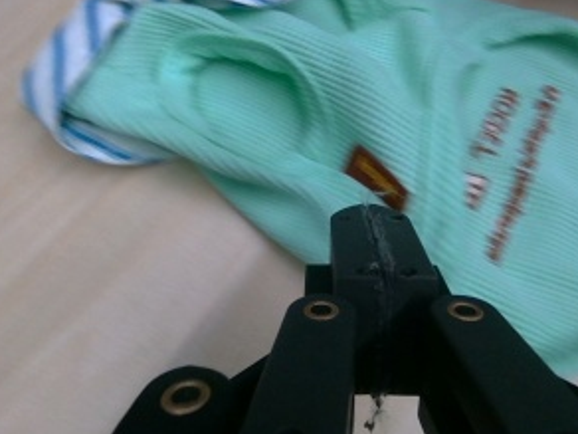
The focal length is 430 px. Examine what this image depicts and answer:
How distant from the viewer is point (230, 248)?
160 millimetres

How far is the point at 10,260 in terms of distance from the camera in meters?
0.159

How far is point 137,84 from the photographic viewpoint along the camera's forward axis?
0.168 metres

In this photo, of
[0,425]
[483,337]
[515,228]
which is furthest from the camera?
[515,228]

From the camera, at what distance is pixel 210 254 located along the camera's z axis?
15.9cm

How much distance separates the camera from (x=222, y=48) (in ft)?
0.571

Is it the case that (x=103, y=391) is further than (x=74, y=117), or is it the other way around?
(x=74, y=117)

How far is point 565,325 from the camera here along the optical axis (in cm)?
14.7

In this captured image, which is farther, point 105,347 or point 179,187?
point 179,187

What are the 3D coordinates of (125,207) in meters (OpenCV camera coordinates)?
(-0.061, -0.004, 0.167)

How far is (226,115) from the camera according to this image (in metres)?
0.173

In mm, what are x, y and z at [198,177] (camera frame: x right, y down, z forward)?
(-35, -15, 172)

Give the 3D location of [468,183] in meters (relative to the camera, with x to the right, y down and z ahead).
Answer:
(0.072, -0.014, 0.167)

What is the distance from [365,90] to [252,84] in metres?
0.048

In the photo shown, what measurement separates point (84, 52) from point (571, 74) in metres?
0.205

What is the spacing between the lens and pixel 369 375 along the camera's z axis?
0.256 feet

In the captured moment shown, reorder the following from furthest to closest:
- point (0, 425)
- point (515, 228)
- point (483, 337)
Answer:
point (515, 228) > point (0, 425) > point (483, 337)

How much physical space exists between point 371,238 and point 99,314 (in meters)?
0.106

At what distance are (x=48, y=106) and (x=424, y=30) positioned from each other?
0.483 ft

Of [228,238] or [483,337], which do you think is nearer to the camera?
[483,337]

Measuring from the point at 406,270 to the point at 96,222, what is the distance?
0.416 feet

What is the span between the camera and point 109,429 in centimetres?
13.7

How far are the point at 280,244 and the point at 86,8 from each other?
115mm
